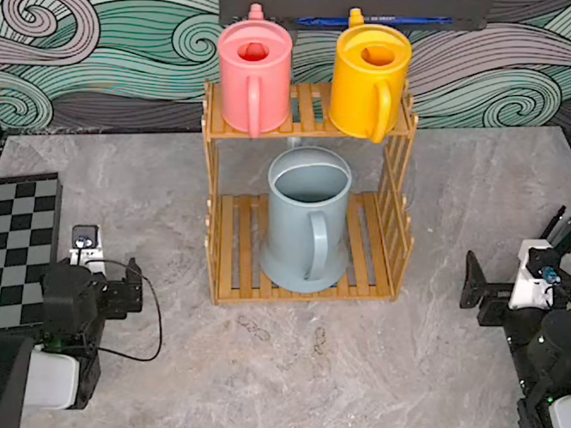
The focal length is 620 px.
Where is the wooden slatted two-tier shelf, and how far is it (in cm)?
(381, 232), 105.5 cm
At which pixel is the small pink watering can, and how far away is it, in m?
(255, 58), 0.766 m
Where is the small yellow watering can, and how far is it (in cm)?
(369, 63), 75.9 cm
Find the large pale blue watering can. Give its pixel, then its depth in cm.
(309, 195), 84.6 cm
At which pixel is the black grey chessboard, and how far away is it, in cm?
(12, 220), 105.4 cm
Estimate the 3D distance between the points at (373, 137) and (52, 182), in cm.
60.3
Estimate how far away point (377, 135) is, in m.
0.79
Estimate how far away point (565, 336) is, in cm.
69.3
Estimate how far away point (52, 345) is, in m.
0.74
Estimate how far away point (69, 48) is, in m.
1.14
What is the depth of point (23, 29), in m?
1.10
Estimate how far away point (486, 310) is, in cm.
81.7
